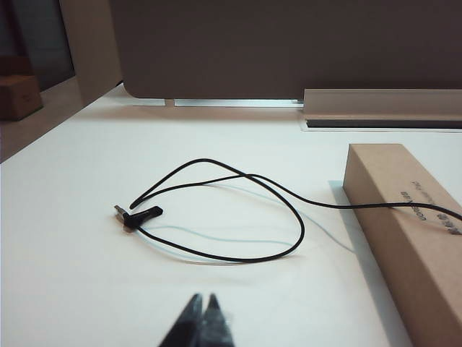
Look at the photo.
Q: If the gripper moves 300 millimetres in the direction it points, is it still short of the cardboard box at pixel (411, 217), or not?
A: No
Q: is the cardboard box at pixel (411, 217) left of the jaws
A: No
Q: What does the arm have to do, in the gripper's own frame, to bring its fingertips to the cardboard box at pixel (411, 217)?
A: Right by 158 millimetres, then down by 91 millimetres, then forward by 167 millimetres
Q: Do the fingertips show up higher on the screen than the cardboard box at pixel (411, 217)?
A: No
